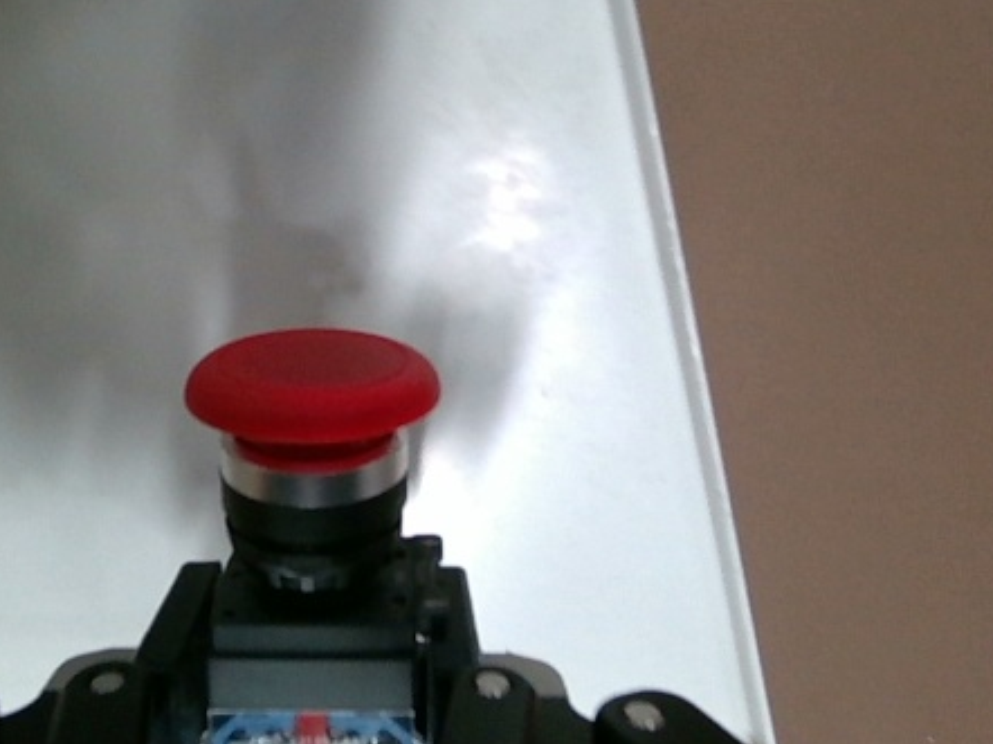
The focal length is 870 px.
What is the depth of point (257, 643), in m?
0.128
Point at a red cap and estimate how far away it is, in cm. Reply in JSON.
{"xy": [306, 398], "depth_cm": 12.7}
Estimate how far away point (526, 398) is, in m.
0.197
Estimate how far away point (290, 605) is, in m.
0.131
